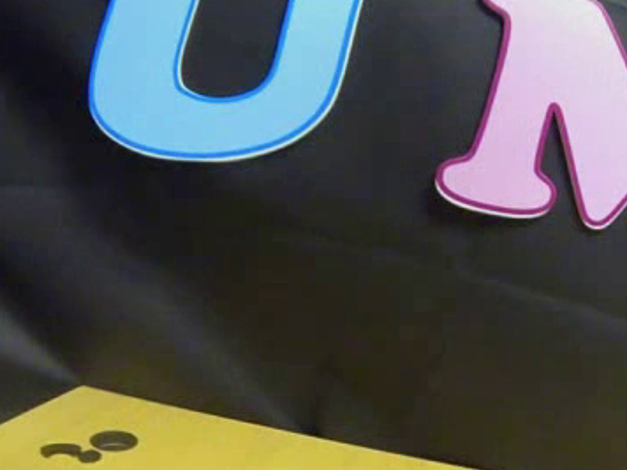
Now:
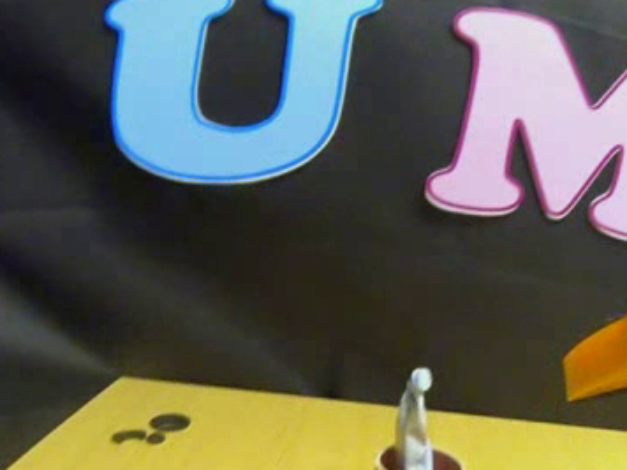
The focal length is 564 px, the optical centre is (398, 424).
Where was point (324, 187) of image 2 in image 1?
[319, 174]
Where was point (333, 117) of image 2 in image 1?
[332, 88]
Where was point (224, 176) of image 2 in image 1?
[202, 153]
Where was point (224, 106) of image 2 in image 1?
[209, 73]
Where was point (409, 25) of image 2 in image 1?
out of view
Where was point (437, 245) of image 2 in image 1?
[448, 251]
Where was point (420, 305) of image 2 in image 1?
[422, 325]
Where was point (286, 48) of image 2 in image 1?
[285, 11]
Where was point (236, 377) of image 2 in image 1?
[206, 400]
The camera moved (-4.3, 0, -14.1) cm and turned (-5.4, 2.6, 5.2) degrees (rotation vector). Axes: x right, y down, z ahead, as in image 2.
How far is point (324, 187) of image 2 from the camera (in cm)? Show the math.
Same point in image 1: (319, 174)
Lens distortion: too large to triangulate
Estimated depth ≈ 62.0 cm
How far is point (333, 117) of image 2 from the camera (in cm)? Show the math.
Same point in image 1: (332, 88)
Lens distortion: too large to triangulate
Estimated depth ≈ 56.3 cm
